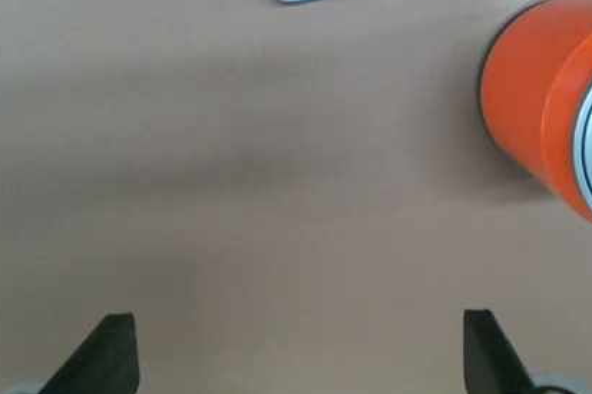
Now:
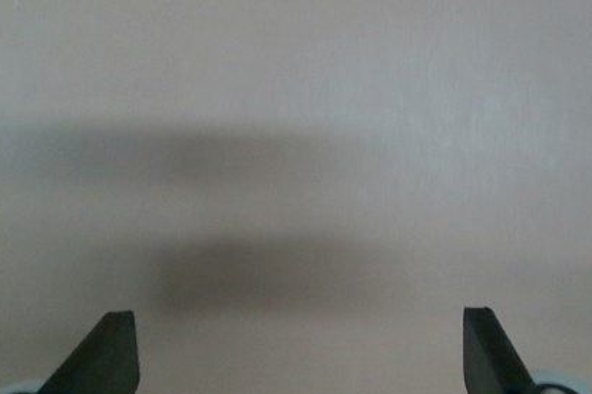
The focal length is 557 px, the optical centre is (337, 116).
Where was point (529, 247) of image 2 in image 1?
out of view
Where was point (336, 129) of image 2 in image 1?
out of view
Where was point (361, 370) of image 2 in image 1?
out of view
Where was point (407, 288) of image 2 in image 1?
out of view
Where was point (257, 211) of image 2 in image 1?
out of view
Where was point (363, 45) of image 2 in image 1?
out of view
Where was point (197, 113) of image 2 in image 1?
out of view
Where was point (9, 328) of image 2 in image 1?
out of view
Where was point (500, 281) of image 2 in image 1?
out of view
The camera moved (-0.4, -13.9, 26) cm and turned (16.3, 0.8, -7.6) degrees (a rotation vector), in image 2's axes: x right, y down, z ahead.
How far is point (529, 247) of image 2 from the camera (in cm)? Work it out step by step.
In image 1: out of view, so can't triangulate
Depth ≈ 30.4 cm
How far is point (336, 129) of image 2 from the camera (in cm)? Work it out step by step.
In image 1: out of view, so can't triangulate
Depth ≈ 30.5 cm
